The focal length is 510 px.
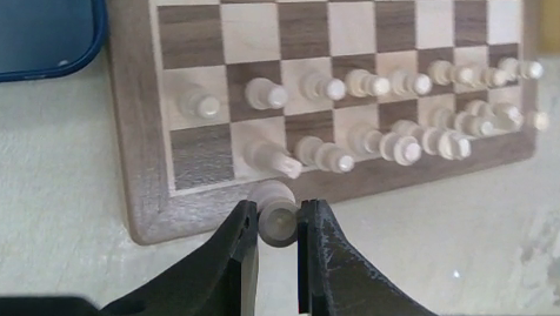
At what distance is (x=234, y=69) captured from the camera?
0.25 meters

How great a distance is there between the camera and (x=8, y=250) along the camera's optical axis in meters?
0.25

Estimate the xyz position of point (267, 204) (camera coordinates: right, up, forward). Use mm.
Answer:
(-3, -12, 136)

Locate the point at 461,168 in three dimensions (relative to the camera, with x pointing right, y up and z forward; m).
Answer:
(0.122, -0.007, 0.333)

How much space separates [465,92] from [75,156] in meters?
0.24

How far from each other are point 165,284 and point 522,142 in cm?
33.4

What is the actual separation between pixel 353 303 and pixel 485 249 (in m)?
0.35

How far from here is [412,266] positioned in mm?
361

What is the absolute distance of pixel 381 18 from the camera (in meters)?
0.28

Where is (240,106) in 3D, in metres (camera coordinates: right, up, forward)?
(-0.020, 0.027, 0.259)

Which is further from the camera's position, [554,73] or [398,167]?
[554,73]

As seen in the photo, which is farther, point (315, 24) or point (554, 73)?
point (554, 73)

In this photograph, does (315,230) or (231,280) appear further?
(315,230)

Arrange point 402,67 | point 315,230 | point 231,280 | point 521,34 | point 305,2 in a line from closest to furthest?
point 231,280 < point 315,230 < point 305,2 < point 402,67 < point 521,34

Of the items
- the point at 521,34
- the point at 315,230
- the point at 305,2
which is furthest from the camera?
the point at 521,34

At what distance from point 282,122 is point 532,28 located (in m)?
0.20

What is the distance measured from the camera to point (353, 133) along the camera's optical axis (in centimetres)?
28.8

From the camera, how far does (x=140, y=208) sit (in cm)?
24.7

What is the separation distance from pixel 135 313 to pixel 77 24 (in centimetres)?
20.4

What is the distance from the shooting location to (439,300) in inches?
14.92

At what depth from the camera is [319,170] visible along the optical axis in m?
0.29

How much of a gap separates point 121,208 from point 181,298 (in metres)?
0.20

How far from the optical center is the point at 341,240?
0.363 ft
